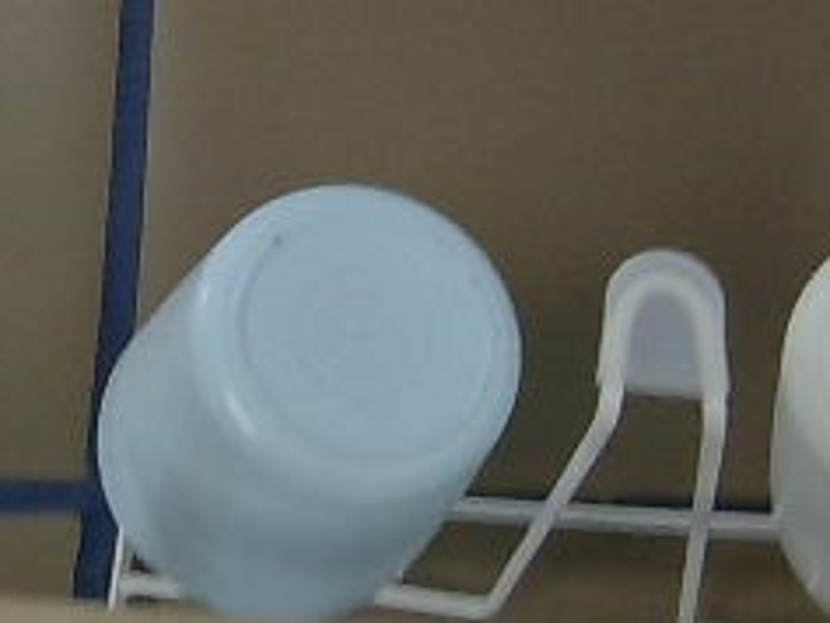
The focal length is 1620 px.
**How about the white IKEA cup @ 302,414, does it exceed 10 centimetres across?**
no

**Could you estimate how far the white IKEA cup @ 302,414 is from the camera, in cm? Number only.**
26.7

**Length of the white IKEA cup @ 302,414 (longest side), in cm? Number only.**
8.4

